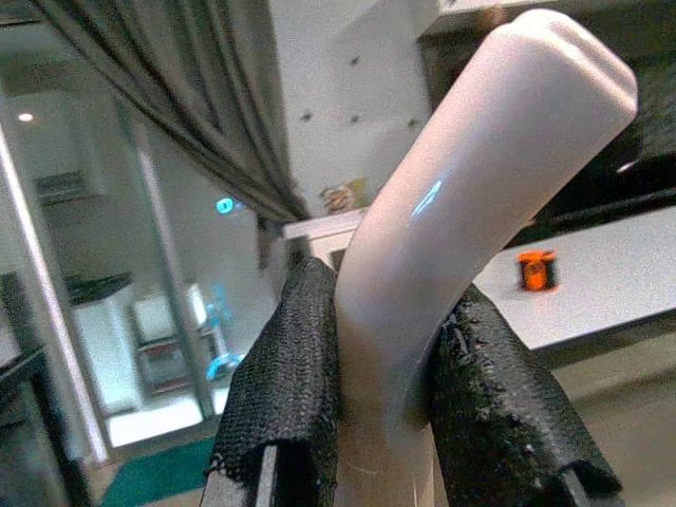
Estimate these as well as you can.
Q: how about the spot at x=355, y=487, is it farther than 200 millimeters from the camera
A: No.
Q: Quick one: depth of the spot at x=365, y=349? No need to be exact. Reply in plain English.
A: From where the picture was taken, the spot at x=365, y=349 is about 73 millimeters away.
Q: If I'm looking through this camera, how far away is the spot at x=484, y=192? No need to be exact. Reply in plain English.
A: From where the picture was taken, the spot at x=484, y=192 is about 64 millimeters away.
